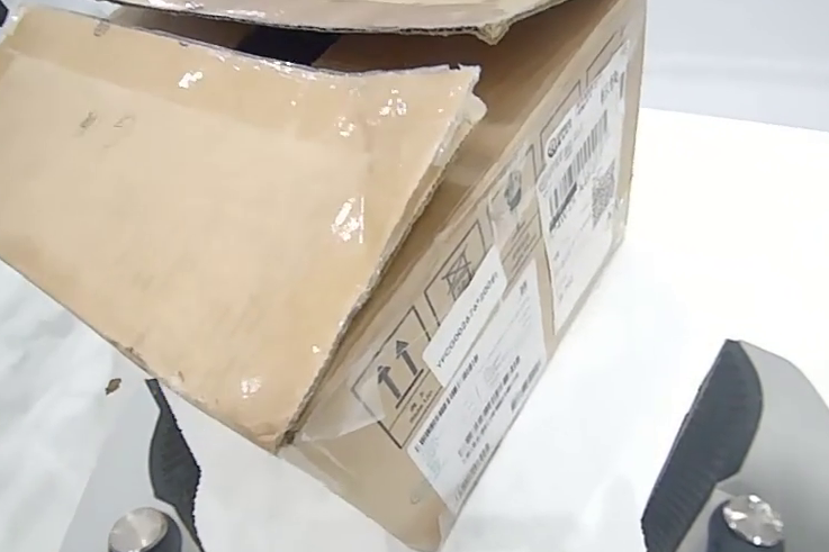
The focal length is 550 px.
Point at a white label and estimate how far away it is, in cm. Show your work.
Pixel: (480, 399)
Edge pixels: (430, 483), (540, 305)
Size in the image = √((540 − 430)² + (483 − 305)²) = 209 px
Physical size ≈ 9.7 cm
Depth = focal length × physical size / size in the image = 550 × 9.7 / 209 = 25.5 cm
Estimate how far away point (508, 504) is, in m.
0.284
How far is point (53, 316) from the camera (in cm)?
43.2
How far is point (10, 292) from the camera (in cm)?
46.0
